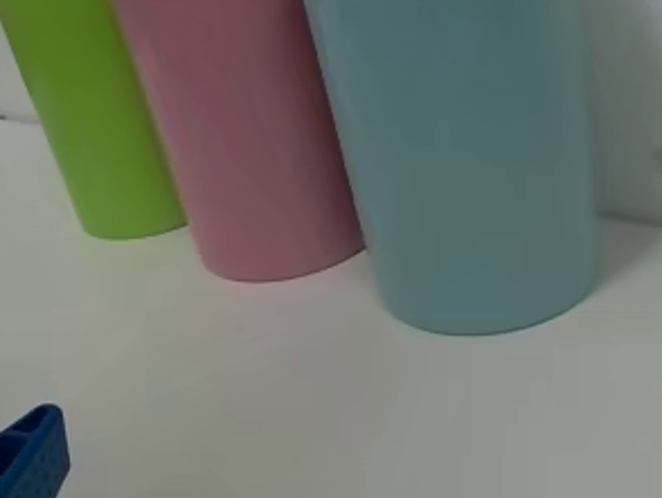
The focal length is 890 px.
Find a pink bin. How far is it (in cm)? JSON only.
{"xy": [224, 52], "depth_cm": 55.7}
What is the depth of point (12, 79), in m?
1.075
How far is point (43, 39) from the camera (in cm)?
66.5
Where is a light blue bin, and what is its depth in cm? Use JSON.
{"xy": [455, 86], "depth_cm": 45.7}
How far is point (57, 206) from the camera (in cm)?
82.7
